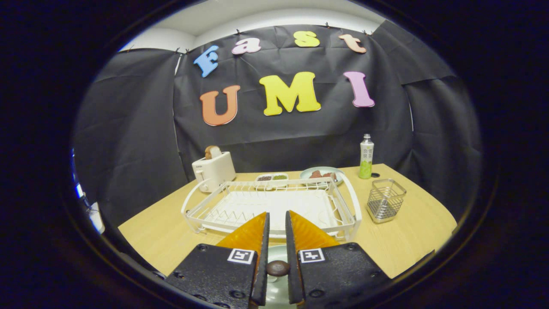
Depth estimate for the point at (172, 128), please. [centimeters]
78.8cm
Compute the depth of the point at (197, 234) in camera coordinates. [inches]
10.5in
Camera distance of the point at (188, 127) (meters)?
0.804m
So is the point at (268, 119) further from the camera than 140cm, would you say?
nope
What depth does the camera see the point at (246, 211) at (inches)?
15.3in
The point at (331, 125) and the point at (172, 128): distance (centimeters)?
110.2cm
